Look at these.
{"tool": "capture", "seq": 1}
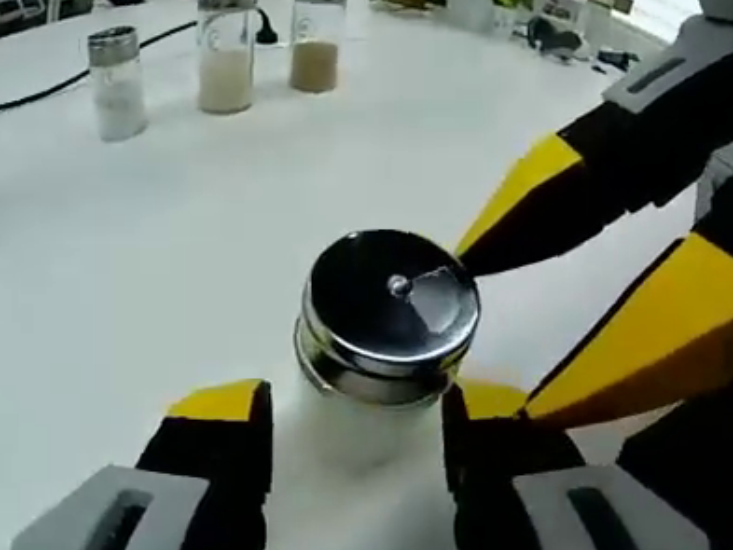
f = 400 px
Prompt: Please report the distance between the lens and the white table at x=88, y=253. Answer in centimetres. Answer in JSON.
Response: {"estimate_cm": 18.5}

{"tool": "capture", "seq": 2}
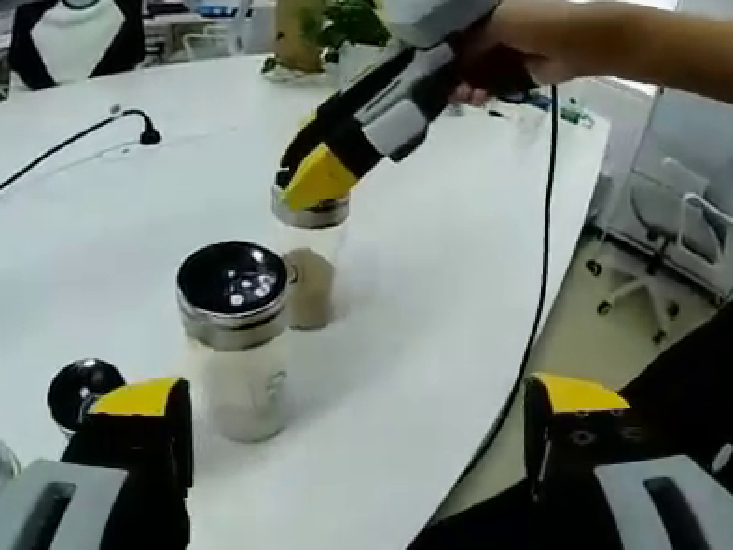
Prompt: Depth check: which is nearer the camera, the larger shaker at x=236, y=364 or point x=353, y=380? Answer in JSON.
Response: {"estimate": "larger shaker at x=236, y=364"}

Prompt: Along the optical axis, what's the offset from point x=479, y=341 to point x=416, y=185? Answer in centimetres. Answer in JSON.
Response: {"estimate_cm": 22.2}

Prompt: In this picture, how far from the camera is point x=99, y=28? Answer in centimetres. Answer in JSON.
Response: {"estimate_cm": 78.3}

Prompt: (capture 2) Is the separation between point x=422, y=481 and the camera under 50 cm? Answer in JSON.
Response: {"estimate": true}

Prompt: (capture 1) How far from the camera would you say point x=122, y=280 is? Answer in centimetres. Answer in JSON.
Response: {"estimate_cm": 17.9}

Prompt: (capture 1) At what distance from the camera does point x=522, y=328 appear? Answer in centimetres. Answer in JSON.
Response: {"estimate_cm": 20.1}

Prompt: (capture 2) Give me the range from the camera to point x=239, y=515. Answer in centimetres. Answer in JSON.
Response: {"estimate_cm": 18.8}

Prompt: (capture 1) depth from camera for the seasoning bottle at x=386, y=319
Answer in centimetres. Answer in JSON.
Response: {"estimate_cm": 8.8}

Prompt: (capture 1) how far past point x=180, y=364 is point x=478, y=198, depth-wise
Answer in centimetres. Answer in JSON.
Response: {"estimate_cm": 12.4}

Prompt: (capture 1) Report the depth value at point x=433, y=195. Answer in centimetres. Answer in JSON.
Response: {"estimate_cm": 27.5}

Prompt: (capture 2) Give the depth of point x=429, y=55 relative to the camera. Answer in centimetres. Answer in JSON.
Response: {"estimate_cm": 18.4}

